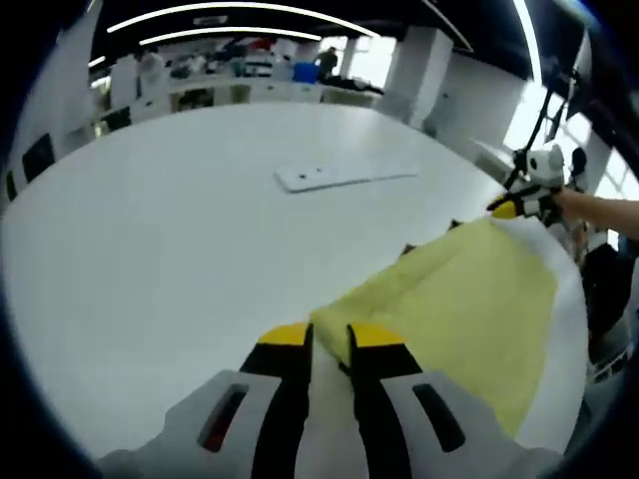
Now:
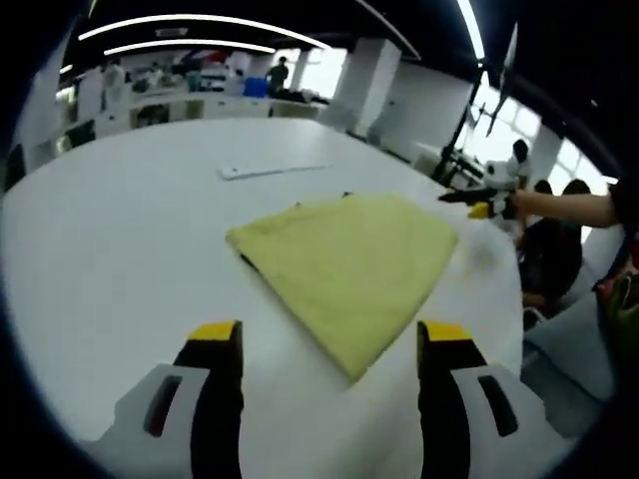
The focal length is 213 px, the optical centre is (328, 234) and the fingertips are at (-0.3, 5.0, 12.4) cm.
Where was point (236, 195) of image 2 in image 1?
[301, 208]
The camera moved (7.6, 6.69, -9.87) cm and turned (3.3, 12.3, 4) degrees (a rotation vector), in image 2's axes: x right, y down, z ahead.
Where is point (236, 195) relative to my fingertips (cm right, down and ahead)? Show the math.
Same point in image 1: (301, 208)
Lens distortion: too large to triangulate
Estimated depth ≈ 31.2 cm
Right of the camera ≈ -14.7 cm
Down from the camera ≈ -6.3 cm
From the fingertips = (right, down, depth) - fingertips = (-14.7, -6.3, 31.2) - (-0.3, 5.0, 12.4) = (-14.4, -11.3, 18.8) cm
Would the fingertips close on that exact spot? no
